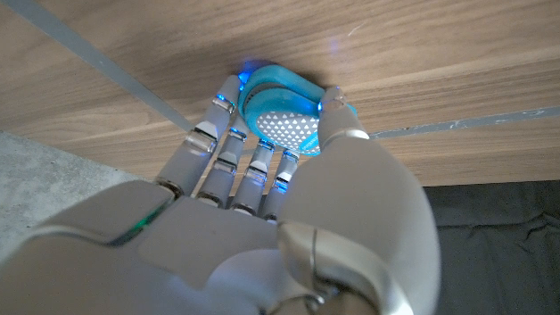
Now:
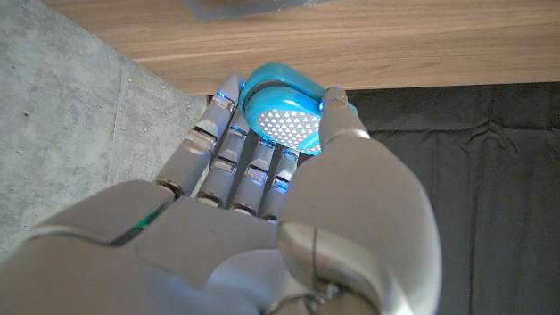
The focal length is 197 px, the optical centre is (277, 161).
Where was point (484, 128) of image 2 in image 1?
[540, 222]
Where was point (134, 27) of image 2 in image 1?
[160, 160]
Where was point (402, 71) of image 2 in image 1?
[436, 177]
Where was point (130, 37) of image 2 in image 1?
[155, 166]
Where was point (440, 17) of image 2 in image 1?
[482, 145]
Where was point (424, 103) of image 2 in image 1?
[460, 194]
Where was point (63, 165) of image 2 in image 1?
out of view
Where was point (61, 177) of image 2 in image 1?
out of view
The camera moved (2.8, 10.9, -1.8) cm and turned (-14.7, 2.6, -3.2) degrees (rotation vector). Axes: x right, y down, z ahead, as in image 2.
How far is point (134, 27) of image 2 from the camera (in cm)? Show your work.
In image 1: (160, 160)
Lens distortion: small, but non-square pixels can throw off triangulation
Depth ≈ 32.4 cm
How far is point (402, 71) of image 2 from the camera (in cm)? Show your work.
In image 1: (436, 177)
Lens distortion: small, but non-square pixels can throw off triangulation
Depth ≈ 38.5 cm
